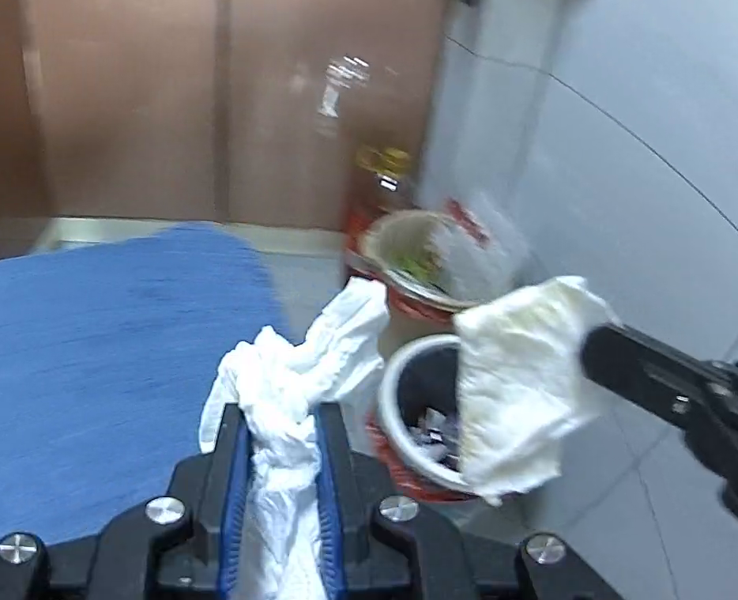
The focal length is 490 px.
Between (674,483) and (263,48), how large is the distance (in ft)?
3.256

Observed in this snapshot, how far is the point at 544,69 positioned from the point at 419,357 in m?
0.562

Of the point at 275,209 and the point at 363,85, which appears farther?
the point at 275,209

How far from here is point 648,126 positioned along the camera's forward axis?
1.734 ft

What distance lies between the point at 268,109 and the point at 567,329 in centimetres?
94.0

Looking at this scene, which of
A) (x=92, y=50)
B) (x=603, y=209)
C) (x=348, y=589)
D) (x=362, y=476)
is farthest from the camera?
(x=92, y=50)

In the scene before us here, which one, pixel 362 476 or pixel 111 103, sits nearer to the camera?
pixel 362 476

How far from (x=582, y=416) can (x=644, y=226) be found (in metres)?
0.508

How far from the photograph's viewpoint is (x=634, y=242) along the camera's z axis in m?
0.572

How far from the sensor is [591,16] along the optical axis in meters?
0.610

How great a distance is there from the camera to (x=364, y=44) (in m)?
0.883

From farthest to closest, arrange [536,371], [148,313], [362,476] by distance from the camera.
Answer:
[148,313] > [536,371] > [362,476]

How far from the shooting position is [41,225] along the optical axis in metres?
0.962

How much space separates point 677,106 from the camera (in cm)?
46.7

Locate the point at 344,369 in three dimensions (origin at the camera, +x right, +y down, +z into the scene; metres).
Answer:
(-0.006, 0.018, 0.124)

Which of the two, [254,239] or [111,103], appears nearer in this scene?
[111,103]

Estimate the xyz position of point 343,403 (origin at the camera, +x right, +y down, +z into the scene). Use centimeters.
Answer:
(-0.6, 2.7, 12.4)

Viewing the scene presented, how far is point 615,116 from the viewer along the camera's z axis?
595 millimetres

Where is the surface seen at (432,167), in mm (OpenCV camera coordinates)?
(143, -281, 1019)

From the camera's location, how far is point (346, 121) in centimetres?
98.9

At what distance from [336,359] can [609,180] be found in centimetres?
64.1

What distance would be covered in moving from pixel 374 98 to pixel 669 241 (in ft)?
2.209

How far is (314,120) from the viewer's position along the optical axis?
0.980m
